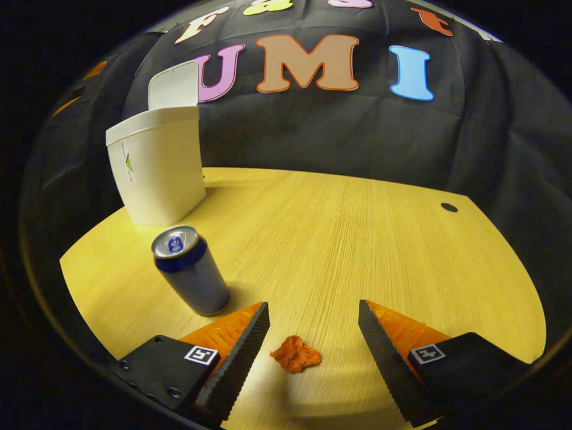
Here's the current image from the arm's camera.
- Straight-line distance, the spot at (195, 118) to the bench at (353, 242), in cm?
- 43.9 cm
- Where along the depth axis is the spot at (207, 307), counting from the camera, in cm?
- 17.7 cm
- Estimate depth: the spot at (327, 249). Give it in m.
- 0.288 m
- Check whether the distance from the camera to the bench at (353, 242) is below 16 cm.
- no
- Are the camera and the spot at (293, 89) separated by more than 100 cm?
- no
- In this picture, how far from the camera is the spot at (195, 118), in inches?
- 14.8 in
